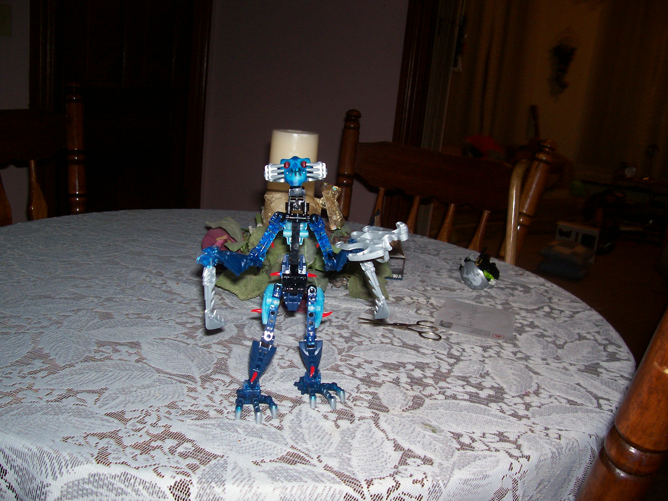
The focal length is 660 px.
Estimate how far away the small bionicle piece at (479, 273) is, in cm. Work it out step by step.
Endpoints: (460, 270), (499, 271)
Actual size ≈ 6.7 cm
Size in the image = √((499 - 460)² + (271 - 270)²) = 39 px
Distance = focal length × actual size / size in the image = 660 × 6.7 / 39 = 113.4 cm
